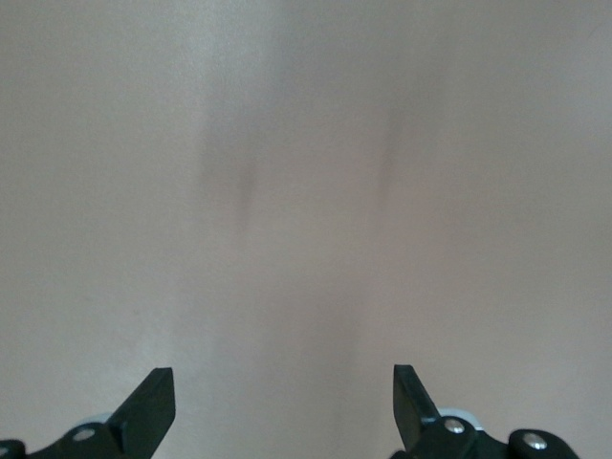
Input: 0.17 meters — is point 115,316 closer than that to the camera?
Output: nope
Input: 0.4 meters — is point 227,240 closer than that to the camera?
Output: yep
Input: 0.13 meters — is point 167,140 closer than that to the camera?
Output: nope
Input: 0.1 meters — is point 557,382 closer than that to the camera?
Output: nope
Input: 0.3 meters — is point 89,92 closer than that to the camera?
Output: yep
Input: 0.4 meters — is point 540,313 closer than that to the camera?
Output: yep
